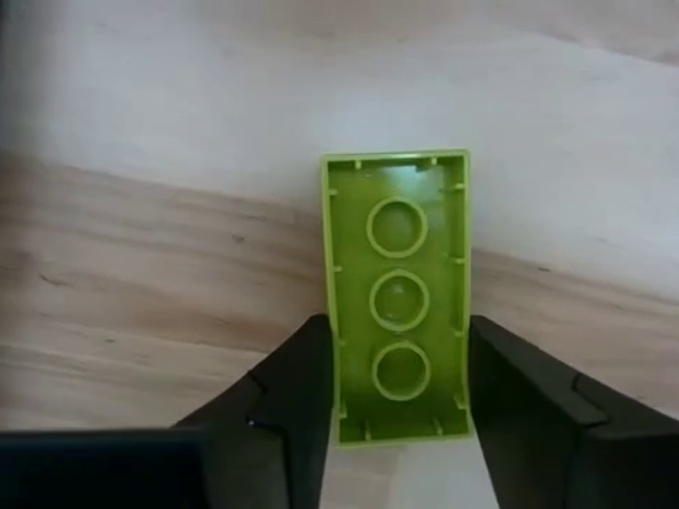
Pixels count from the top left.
In the real world, how long is the lime green brick?
1. 174 mm
2. 293 mm
3. 103 mm
4. 61 mm
=> 4. 61 mm
